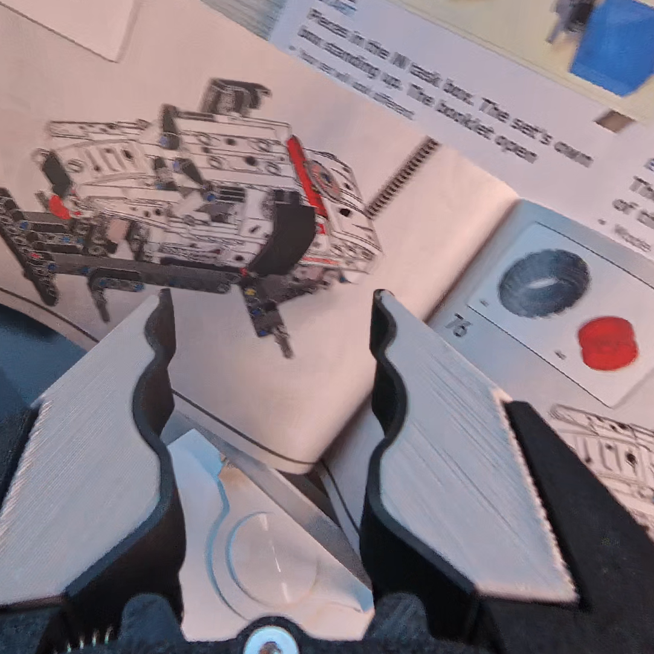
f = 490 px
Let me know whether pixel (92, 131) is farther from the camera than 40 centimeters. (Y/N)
N

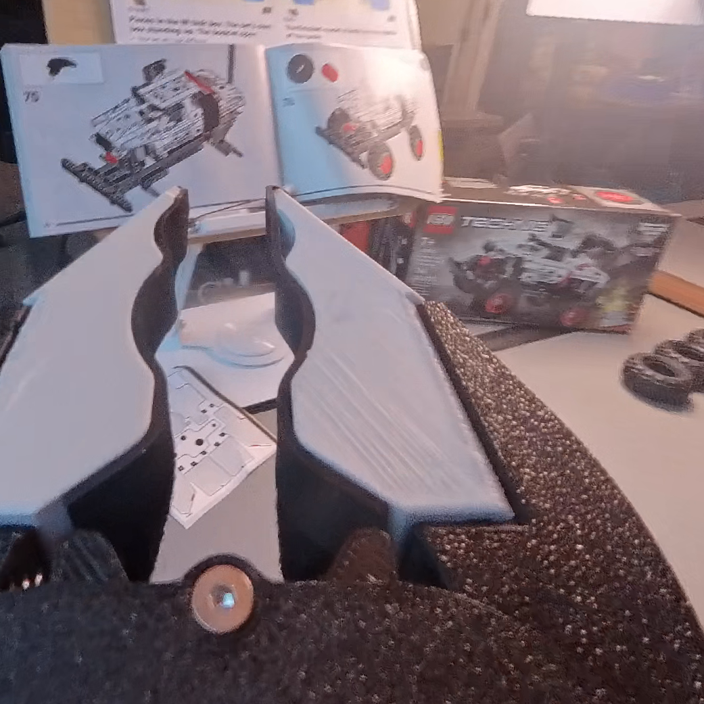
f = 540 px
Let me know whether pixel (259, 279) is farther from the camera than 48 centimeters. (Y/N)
Y

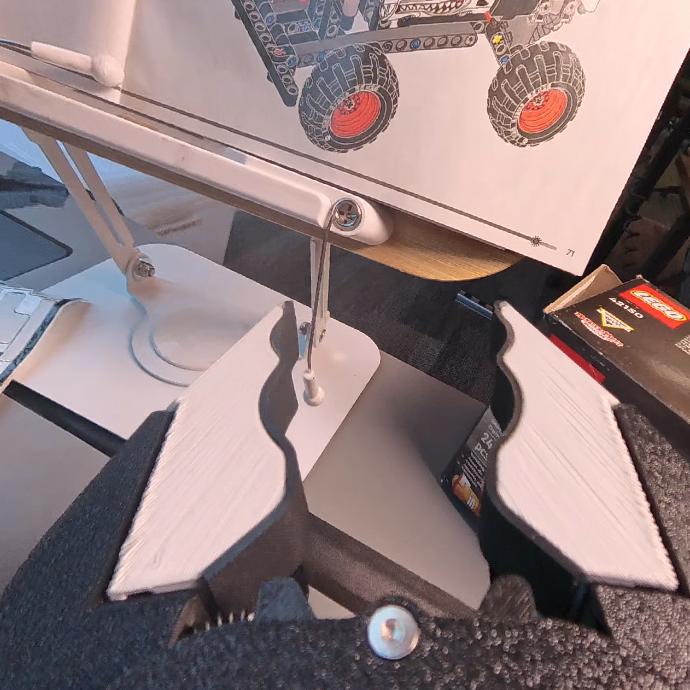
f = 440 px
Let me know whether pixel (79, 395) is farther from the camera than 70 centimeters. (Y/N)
N

